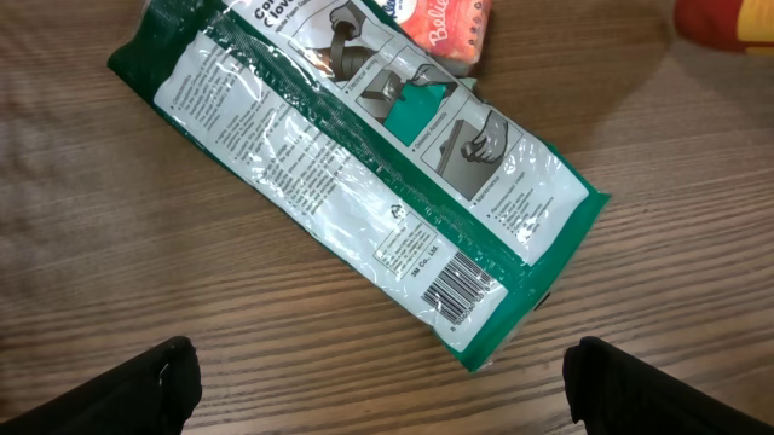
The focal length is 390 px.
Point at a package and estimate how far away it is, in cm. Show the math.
Position in the image: (448, 203)
Edges: (292, 216), (425, 55)
Span in the image = sqrt((425 - 292)**2 + (216 - 55)**2) = 209 px
Actual span ~ 12.0 cm
Distance from the camera = focal length * actual span / span in the image = 390 * 12.0 / 209 = 22.4 cm
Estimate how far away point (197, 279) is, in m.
0.243
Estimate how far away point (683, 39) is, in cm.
30.2
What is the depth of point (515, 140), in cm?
22.6
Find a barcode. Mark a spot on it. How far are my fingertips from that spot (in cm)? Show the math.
Where the fingertips would meet: pixel (384, 357), depth ~ 9.5 cm
Barcode: pixel (461, 285), depth ~ 23.2 cm
Forward = object depth - fingertip depth = 23.2 - 9.5 = 13.7 cm
Right of the fingertips ~ 4.4 cm
Down from the fingertips ~ 0.6 cm
Total distance = sqrt(forward**2 + right**2 + down**2) = sqrt(13.7**2 + 4.4**2 + 0.6**2) = 14.4 cm
